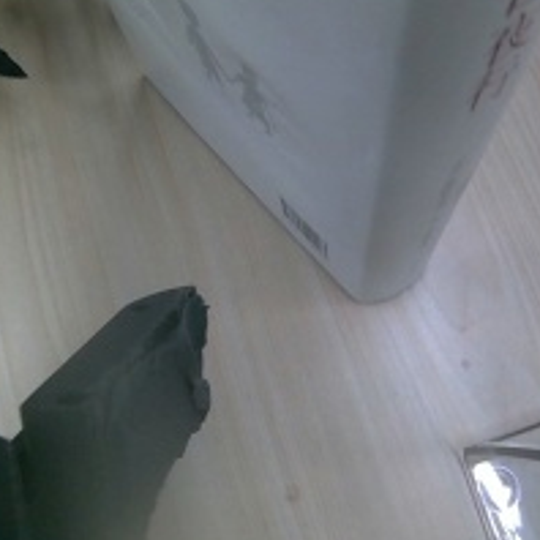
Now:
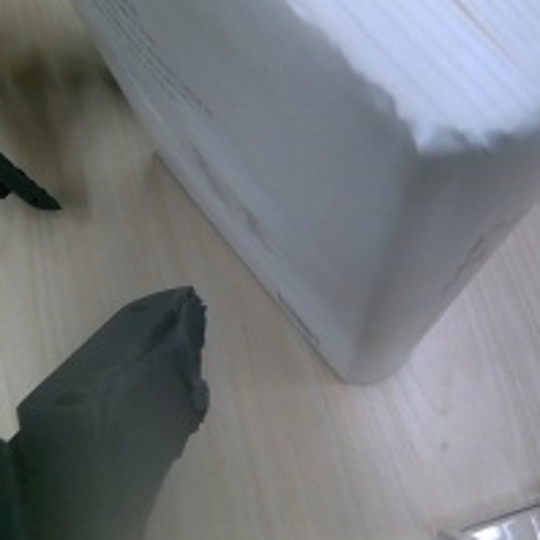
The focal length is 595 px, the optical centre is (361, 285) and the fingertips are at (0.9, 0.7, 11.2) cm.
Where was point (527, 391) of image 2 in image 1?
out of view
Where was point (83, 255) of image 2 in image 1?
[75, 188]
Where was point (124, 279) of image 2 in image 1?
[123, 225]
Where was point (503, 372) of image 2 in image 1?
[524, 285]
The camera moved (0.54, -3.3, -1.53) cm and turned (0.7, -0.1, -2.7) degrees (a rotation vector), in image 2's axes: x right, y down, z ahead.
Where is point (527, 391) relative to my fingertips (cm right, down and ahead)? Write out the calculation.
Match in image 1: out of view, so can't triangulate
Estimated depth ≈ 26.7 cm
Right of the camera = (x − centre x) × depth / focal length = (527 − 361) × 26.7 / 595 = 7.4 cm
Down from the camera = (y − centre y) × depth / focal length = (391 − 285) × 26.7 / 595 = 4.8 cm
Offset = (right, down, depth) − fingertips = (7.4, 4.8, 26.7) − (0.9, 0.7, 11.2) = (6.5, 4.1, 15.5) cm
Between the fingers? no
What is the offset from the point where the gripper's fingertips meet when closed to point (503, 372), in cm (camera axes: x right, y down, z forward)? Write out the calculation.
Match in image 1: (524, 285)
Lens distortion: small
With the camera's turn undone = (524, 285) rotated by (-0.7, 0.1, 2.7) degrees = (525, 300)
Shift in y = 300 − 372 = -72 px
Pixels from centre = 300 − 285 = 15 px
Depth = (focal length × move down − pixels from centre × move ahead) / shift = (595 × (-3.3) − 15 × (-1.53)) / (-72) = (-1963.5 − (-22.95)) / (-72) = -1940.55 / (-72) = 27.0 cm
Right of the camera = (x − centre x) × depth / focal length = (503 − 361) × 27.0 / 595 = 6.4 cm
Down from the camera = (y − centre y) × depth / focal length = (372 − 285) × 27.0 / 595 = 3.9 cm
Offset = (right, down, depth) − fingertips = (6.4, 3.9, 27.0) − (0.9, 0.7, 11.2) = (5.5, 3.2, 15.8) cm
Between the fingers? no
